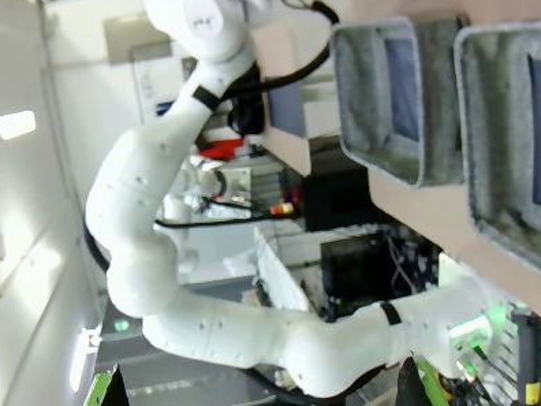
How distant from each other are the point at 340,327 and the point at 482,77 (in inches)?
20.16

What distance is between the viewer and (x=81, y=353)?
4907mm

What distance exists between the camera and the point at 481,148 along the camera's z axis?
51.3 cm

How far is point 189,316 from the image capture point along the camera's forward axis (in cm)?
77.1

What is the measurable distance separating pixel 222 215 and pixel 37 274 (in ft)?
8.625

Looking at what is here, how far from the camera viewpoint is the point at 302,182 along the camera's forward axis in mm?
1981

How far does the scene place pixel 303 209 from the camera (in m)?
1.998

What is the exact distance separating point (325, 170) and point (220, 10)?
52.25 inches

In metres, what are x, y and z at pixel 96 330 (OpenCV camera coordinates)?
(-2.022, 1.470, 5.468)

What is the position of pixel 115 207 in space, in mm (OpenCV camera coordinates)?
(-218, 4, 684)

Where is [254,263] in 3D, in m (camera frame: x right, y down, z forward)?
(-0.093, 0.360, 3.006)

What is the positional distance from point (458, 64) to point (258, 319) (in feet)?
1.739

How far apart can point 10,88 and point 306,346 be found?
4.405m

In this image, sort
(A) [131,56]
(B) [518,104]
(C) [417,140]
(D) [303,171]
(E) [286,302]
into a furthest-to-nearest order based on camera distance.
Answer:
(A) [131,56] → (E) [286,302] → (D) [303,171] → (C) [417,140] → (B) [518,104]

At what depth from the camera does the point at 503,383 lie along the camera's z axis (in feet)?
2.620

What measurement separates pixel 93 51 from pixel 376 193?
6087mm

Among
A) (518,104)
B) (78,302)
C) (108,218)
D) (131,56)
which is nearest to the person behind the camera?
(518,104)

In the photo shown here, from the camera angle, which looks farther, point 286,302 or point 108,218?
point 286,302

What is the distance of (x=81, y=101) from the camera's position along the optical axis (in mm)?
6226

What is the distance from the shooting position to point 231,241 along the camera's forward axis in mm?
2883

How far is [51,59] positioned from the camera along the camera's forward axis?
604.9 cm

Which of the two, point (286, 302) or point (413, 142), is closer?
point (413, 142)

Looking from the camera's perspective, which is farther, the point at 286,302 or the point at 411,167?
the point at 286,302
